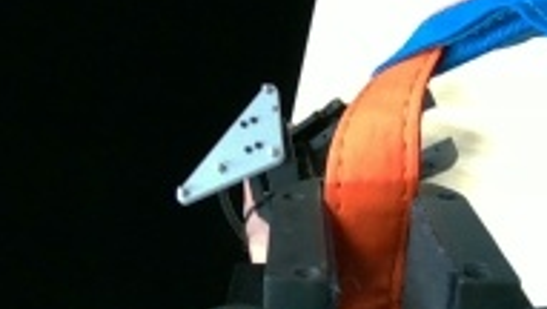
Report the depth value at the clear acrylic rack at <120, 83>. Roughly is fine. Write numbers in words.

not found

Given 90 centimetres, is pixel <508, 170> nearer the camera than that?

yep

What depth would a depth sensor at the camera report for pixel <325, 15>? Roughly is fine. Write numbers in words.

sixty-four centimetres

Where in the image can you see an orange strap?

<368, 278>

